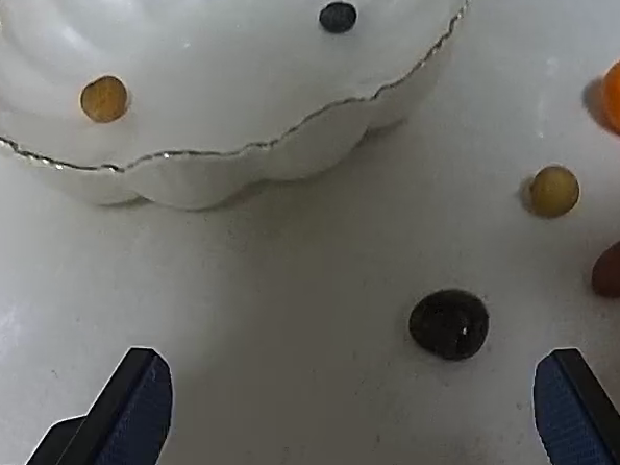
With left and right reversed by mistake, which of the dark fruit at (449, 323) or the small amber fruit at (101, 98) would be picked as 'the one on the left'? the dark fruit
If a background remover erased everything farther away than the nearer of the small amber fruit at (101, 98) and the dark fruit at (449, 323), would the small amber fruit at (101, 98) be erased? yes
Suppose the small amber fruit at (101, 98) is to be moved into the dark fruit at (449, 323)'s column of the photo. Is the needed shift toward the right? yes
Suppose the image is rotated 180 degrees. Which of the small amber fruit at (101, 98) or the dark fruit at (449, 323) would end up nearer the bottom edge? the small amber fruit
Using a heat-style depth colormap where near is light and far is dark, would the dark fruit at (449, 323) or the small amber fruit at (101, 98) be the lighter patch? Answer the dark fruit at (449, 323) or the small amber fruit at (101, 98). the dark fruit
